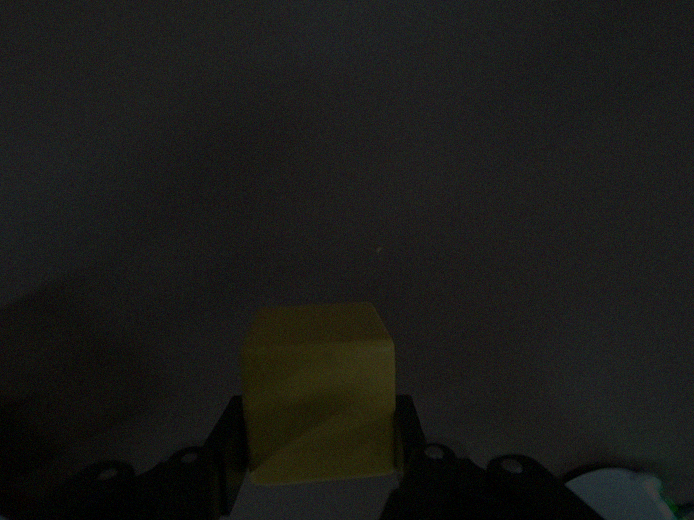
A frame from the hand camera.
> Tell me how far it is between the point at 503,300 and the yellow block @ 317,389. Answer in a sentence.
The real-world distance between the point at 503,300 and the yellow block @ 317,389 is approximately 35.4 cm.
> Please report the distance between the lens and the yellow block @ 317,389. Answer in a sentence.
In camera coordinates, the yellow block @ 317,389 has a depth of 13.0 cm.
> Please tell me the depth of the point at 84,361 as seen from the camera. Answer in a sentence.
In camera coordinates, the point at 84,361 has a depth of 42.5 cm.
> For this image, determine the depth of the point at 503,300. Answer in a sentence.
The picture puts the point at 503,300 at a depth of 44.0 cm.
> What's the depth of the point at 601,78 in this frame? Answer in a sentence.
The point at 601,78 sits 34.6 cm from the camera.
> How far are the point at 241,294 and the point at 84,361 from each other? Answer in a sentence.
The actual distance between the point at 241,294 and the point at 84,361 is close to 18.1 cm.
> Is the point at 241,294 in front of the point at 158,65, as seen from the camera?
No
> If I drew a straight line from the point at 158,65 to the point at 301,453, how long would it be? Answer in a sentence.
A straight line from the point at 158,65 to the point at 301,453 would be 30.3 cm long.
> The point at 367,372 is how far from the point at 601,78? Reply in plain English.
Straight-line distance, the point at 601,78 to the point at 367,372: 35.1 cm.
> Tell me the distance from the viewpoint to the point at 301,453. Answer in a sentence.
The picture puts the point at 301,453 at a depth of 13.3 cm.
